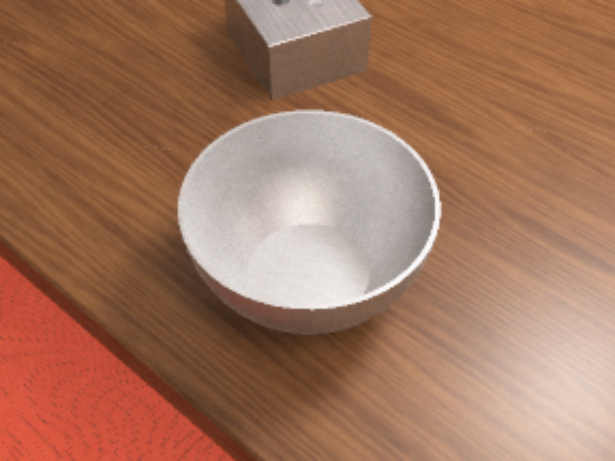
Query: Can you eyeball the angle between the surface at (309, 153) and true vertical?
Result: About 20°
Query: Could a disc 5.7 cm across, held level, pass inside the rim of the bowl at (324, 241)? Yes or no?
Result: Yes
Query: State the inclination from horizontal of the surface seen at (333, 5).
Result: About 1°
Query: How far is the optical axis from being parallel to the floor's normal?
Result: About 39°
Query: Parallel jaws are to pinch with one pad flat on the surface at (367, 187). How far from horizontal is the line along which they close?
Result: About 30°
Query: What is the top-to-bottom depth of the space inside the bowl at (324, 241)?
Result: About 5.4 cm
